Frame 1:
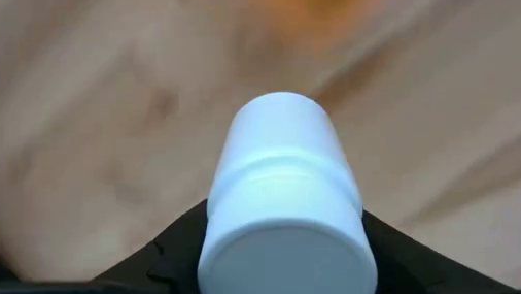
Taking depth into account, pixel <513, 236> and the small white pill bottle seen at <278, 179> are 26.3 cm apart.
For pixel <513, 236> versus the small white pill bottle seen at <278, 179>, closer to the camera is the small white pill bottle seen at <278, 179>.
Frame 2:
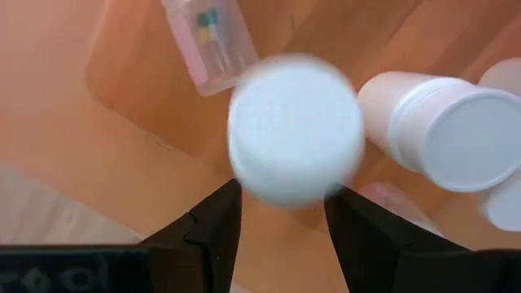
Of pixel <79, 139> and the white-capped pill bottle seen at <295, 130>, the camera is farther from pixel <79, 139>.
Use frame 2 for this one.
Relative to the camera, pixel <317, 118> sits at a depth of 8.8 cm.
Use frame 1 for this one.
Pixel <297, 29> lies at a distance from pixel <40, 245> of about 23.4 cm.
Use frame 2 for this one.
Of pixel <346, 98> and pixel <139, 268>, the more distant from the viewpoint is pixel <346, 98>.
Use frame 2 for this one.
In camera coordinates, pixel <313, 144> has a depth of 8.8 cm.
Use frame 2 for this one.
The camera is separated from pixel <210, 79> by 16.3 cm.
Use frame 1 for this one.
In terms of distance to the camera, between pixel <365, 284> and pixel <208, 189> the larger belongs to pixel <208, 189>.
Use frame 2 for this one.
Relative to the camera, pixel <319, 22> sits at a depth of 15.7 cm.
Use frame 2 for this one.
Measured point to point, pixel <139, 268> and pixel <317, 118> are 6.8 cm apart.
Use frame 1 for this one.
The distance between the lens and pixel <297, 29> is 20.8 cm.
